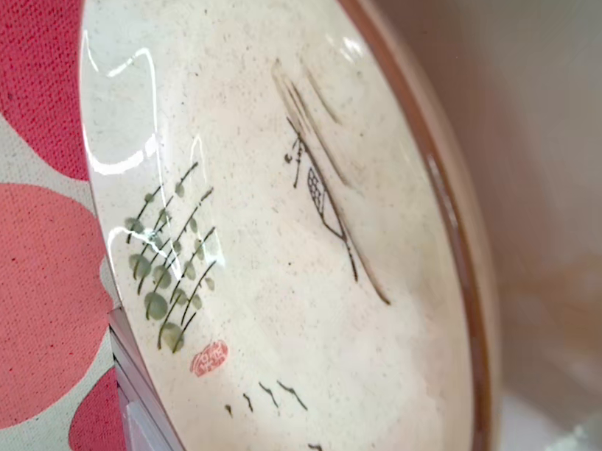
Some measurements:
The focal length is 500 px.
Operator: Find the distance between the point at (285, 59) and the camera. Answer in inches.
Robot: 4.9
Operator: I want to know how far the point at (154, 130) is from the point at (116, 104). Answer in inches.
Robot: 0.7
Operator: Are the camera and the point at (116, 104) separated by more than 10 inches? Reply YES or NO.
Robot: NO
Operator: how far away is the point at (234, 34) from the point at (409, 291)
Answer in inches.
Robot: 3.1
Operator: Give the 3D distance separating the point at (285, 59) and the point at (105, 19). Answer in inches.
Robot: 2.8
